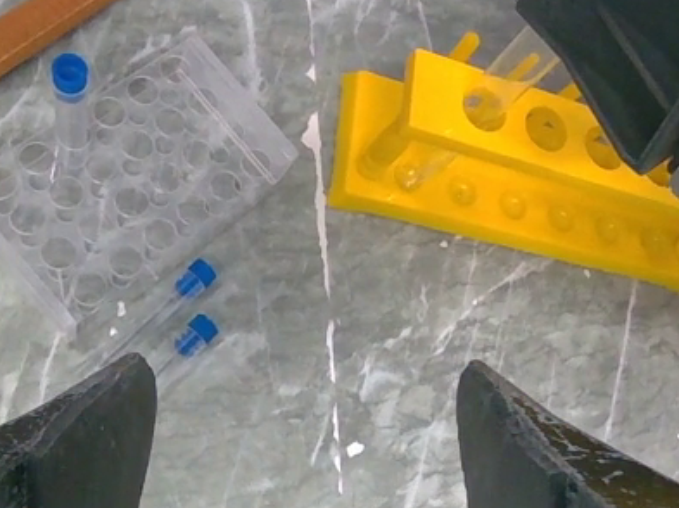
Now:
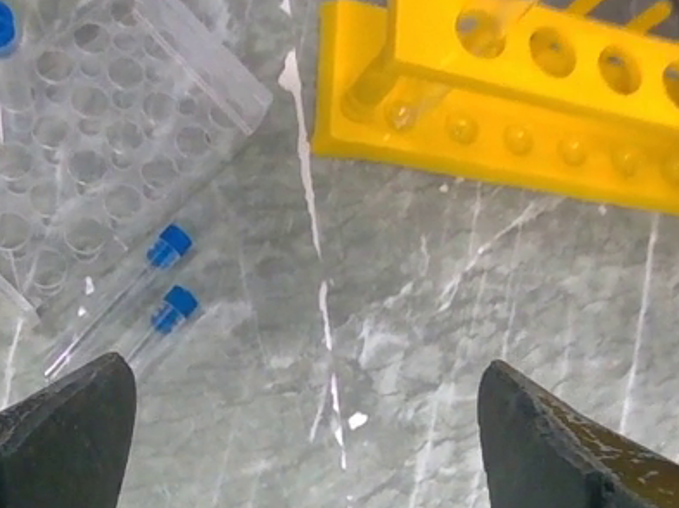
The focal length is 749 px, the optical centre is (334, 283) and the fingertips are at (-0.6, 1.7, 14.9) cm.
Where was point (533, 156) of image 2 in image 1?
[525, 220]
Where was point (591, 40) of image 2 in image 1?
[580, 121]
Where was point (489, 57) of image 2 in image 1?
[491, 130]
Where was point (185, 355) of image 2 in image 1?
[202, 378]
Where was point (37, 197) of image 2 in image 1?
[83, 226]
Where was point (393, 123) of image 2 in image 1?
[401, 183]
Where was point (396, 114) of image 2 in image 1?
[405, 175]
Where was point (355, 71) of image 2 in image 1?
[371, 135]
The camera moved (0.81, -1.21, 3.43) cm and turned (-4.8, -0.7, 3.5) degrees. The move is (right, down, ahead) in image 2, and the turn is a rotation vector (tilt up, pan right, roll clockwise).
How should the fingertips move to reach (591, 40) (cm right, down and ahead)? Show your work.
Match in image 1: (580, 121)
Lens distortion: small
With the camera's turn undone = (580, 121) rotated by (4.8, 0.7, -3.5) degrees = (583, 38)
Parallax in x = 583 − 591 = -8 px, too small to triangulate
Depth by eye ≈ 29.8 cm
Right of the camera = (x − centre x) × depth / focal length = (591 − 334) × 29.8 / 749 = 10.2 cm
Down from the camera = (y − centre y) × depth / focal length = (40 − 283) × 29.8 / 749 = -9.7 cm
From the fingertips = (right, down, depth) − fingertips = (10.2, -9.7, 29.8) − (-0.6, 1.7, 14.9) = (10.8, -11.4, 14.9) cm
Between the fingers? no
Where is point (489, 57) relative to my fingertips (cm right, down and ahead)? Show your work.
Match in image 1: (491, 130)
Lens distortion: small
With the camera's turn undone = (491, 130) rotated by (4.8, 0.7, -3.5) degrees = (492, 53)
Parallax in y = 53 − 57 = -4 px, too small to triangulate
Depth by eye ≈ 28.2 cm
Right of the camera = (x − centre x) × depth / focal length = (489 − 334) × 28.2 / 749 = 5.8 cm
Down from the camera = (y − centre y) × depth / focal length = (57 − 283) × 28.2 / 749 = -8.5 cm
From the fingertips = (right, down, depth) − fingertips = (5.8, -8.5, 28.2) − (-0.6, 1.7, 14.9) = (6.4, -10.2, 13.3) cm
Between the fingers? no
